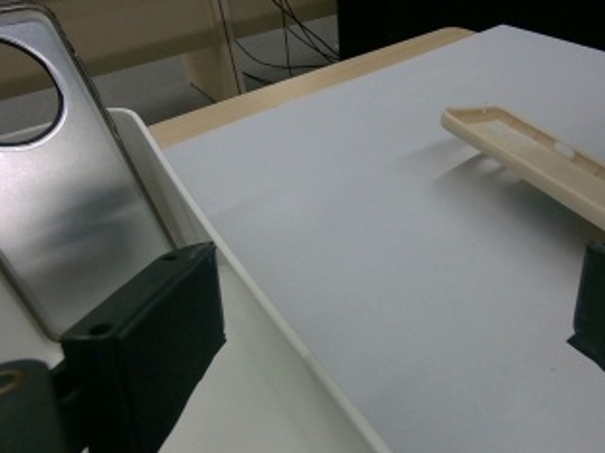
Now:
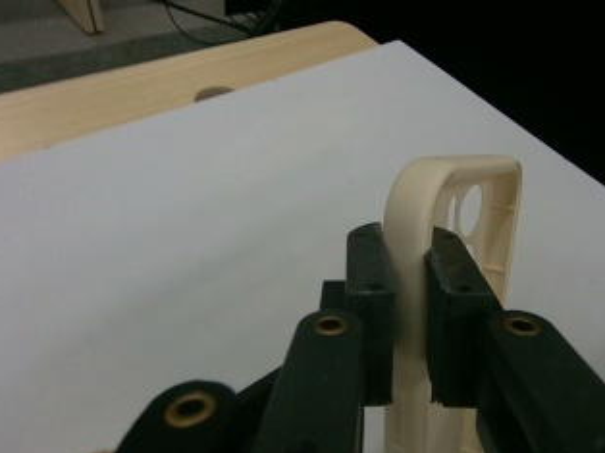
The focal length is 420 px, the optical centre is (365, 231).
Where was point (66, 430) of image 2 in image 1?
[324, 226]
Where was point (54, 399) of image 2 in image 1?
[313, 213]
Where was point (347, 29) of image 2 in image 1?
[456, 30]
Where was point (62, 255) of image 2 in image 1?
[298, 152]
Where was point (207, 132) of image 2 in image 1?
[370, 90]
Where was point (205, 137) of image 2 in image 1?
[370, 93]
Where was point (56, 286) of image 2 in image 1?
[299, 166]
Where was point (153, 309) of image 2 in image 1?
[361, 173]
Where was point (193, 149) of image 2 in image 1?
[364, 99]
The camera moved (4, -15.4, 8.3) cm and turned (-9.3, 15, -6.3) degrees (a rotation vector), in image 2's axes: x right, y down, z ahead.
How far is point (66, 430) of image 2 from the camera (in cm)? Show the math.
In image 1: (324, 226)
Lens distortion: small
Corrected for the turn = (324, 226) rotated by (9.3, -15, 6.3) degrees = (210, 143)
Shift in y = 143 - 430 = -287 px
Pixels from centre = 143 - 231 = -88 px
Depth = (focal length * move down - pixels from centre * move ahead) / shift = (420 * (-15.4) - (-88) * 8.3) / (-287) = (-6468 - (-730.4)) / (-287) = -5737.6 / (-287) = 20.0 cm
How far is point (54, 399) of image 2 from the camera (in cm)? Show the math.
In image 1: (313, 213)
Lens distortion: small
Corrected for the turn = (313, 213) rotated by (9.3, -15, 6.3) degrees = (199, 127)
Shift in y = 127 - 399 = -272 px
Pixels from centre = 127 - 231 = -104 px
Depth = (focal length * move down - pixels from centre * move ahead) / shift = (420 * (-15.4) - (-104) * 8.3) / (-272) = (-6468 - (-863.2)) / (-272) = -5604.8 / (-272) = 20.6 cm
